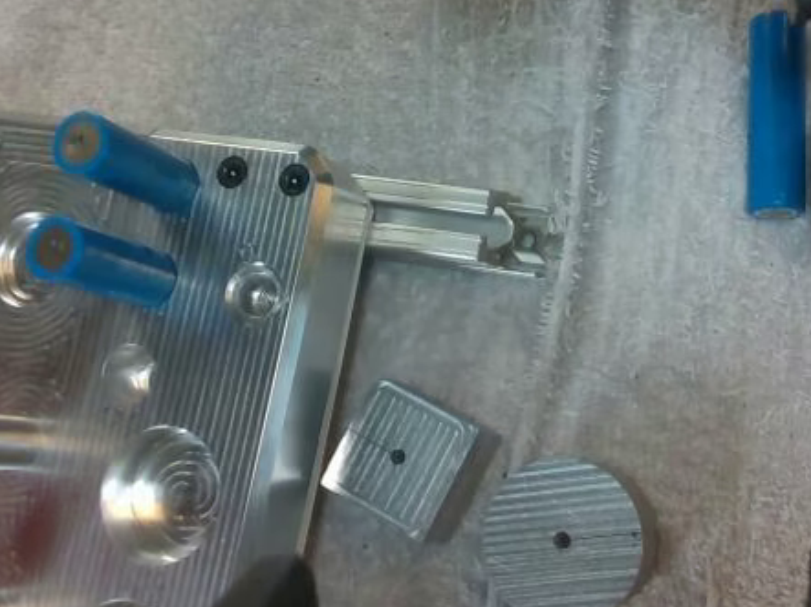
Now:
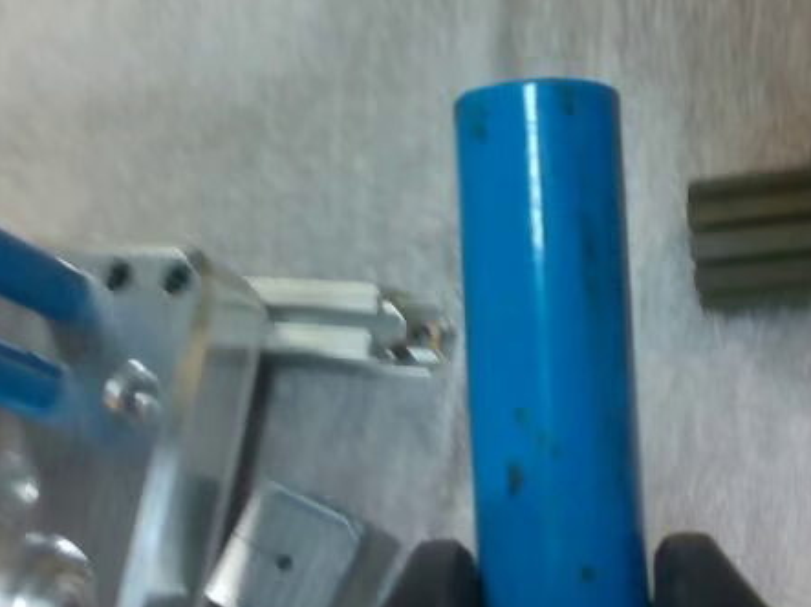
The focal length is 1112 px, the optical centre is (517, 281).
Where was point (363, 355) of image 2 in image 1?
[469, 256]
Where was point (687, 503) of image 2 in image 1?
[792, 417]
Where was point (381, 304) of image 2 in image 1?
[492, 208]
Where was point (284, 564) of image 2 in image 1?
[398, 458]
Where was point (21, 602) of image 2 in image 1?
[141, 484]
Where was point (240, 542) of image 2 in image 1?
[352, 434]
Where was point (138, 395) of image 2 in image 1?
[258, 293]
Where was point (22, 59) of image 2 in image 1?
out of view
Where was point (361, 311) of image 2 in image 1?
[469, 213]
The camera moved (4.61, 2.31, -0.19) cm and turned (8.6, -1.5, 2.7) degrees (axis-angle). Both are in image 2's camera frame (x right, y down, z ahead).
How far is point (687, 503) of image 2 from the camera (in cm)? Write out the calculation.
Match in image 1: (792, 417)
Lens distortion: small
Corrected for the turn = (792, 417) rotated by (-8.6, 1.5, -2.7) degrees = (842, 578)
Shift in x = 842 - 687 = 155 px
Pixels from centre = 842 - 517 = 325 px
Depth = (focal length · move right - pixels from centre · move ahead) / shift = (1112 · 4.61 - 325 · (-0.19)) / 155 = (5126.32 - (-61.75)) / 155 = 5188.07 / 155 = 33.5 cm
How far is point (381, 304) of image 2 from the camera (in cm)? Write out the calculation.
Match in image 1: (492, 208)
Lens distortion: small
Corrected for the turn = (492, 208) rotated by (-8.6, 1.5, -2.7) degrees = (522, 376)
Shift in x = 522 - 381 = 141 px
Pixels from centre = 522 - 517 = 5 px
Depth = (focal length · move right - pixels from centre · move ahead) / shift = (1112 · 4.61 - 5 · (-0.19)) / 141 = (5126.32 - (-0.95)) / 141 = 5127.27 / 141 = 36.4 cm
